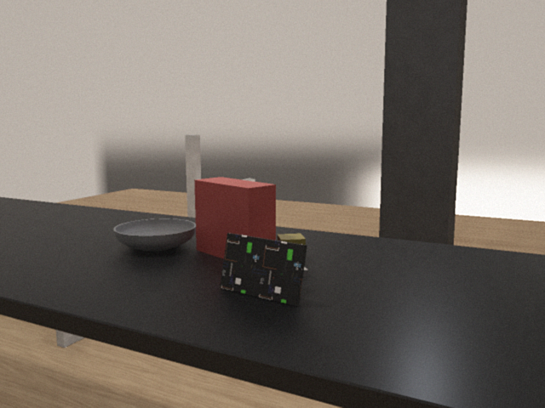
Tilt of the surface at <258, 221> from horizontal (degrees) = 90
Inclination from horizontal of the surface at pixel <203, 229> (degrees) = 90
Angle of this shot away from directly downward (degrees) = 80
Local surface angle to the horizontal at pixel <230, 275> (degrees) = 76
